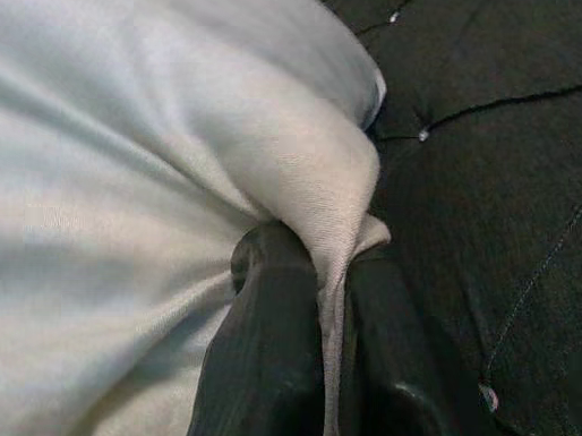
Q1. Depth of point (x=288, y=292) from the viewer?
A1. 6.9 cm.

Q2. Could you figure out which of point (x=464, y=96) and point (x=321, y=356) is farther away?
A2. Point (x=464, y=96).

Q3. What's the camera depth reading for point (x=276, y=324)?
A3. 6.4 cm.

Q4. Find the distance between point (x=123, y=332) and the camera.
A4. 8.7 cm.

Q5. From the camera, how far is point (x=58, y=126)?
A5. 10.4 cm.

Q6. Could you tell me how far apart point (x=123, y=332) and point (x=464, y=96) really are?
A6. 36.8 cm.

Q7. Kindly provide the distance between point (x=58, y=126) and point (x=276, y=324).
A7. 7.4 cm.

